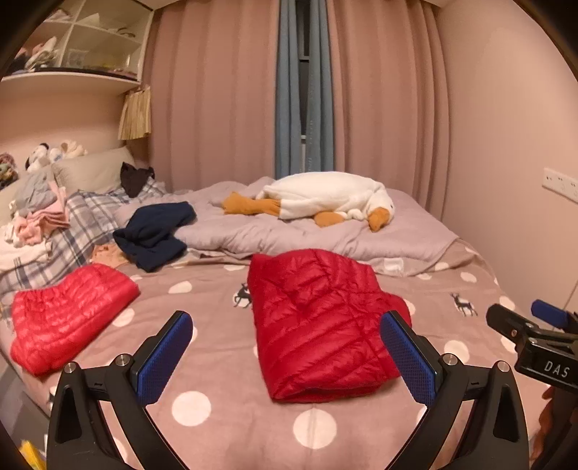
Query: Looking at this photo, is the grey duvet at (289, 235) farther from the camera than the point at (125, 293)? Reply YES or NO.
Result: YES
Query: Looking at this photo, is the white goose plush at (324, 199) farther from the camera than the point at (292, 93)? Reply YES or NO.
Result: NO
Query: Looking at this photo, is the polka-dot bedspread at (216, 379) farther from the camera than the navy garment at (156, 235)? Reply YES or NO.
Result: NO
Query: Looking at this photo, is the point at (207, 212) farther from the camera than the point at (322, 381)? Reply YES or NO.
Result: YES
Query: Looking at this photo, is the point at (290, 59) farther from the camera than the point at (303, 341)? Reply YES or NO.
Result: YES
Query: distance from camera to the point at (347, 108)?
Result: approximately 1.198m
